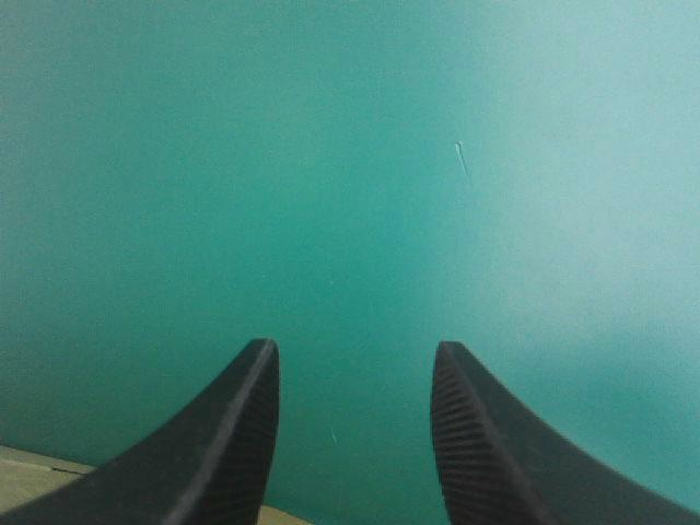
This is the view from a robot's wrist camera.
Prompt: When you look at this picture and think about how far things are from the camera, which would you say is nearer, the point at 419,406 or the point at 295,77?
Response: The point at 419,406

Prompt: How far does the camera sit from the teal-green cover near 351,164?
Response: 29.1 cm

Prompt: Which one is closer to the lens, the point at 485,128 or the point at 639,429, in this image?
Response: The point at 639,429

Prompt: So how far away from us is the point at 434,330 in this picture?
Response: 25.3 cm

